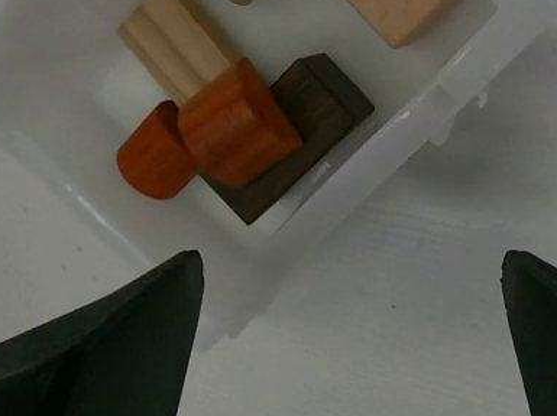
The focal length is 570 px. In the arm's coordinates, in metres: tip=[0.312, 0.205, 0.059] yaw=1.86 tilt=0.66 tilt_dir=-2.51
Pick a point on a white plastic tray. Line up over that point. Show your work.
White plastic tray: at (509, 9)
Spot straight below the gripper: (407, 181)
Error right in the image ≈ 0.034 m
Error up in the image ≈ 0.063 m
Image right, in the arm's axes = (cos(yaw), sin(yaw)) = (cos(1.86), sin(1.86)) = (-0.285, 0.958)
Image up, in the arm's axes = (-sin(yaw), cos(yaw)) = (-0.958, -0.285)
Move = error right × image right + error up × image up = 0.034 × (-0.285, 0.958) + 0.063 × (-0.958, -0.285) = (-0.070, 0.015) m
New position = tip + move = (0.312, 0.205) + (-0.070, 0.015) = (0.242, 0.220) m
Distance to move = √((-0.070)² + 0.015²) = 0.072 m
Already lined up (within 0.02 m)? 0.072 ≥ 0.02, so no
